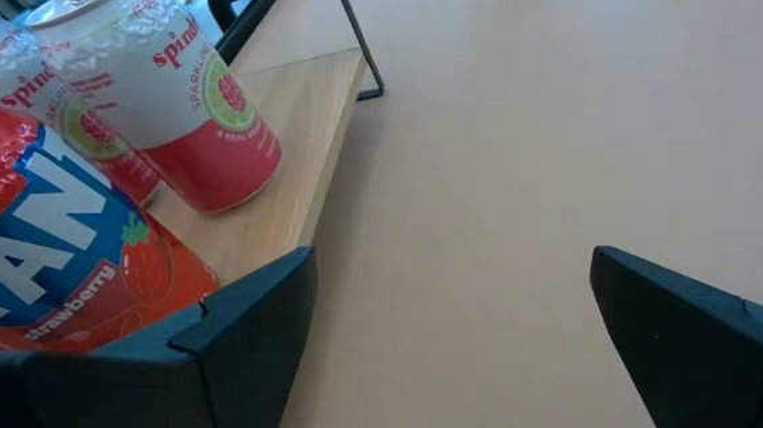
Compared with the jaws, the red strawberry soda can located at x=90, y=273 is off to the left.
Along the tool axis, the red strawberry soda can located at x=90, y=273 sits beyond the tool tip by 3.4 centimetres.
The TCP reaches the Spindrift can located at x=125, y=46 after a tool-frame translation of 13.5 centimetres to the left, 5.1 centimetres up and 9.8 centimetres forward.
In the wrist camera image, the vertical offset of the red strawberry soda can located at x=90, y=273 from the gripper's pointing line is 2.2 centimetres down.
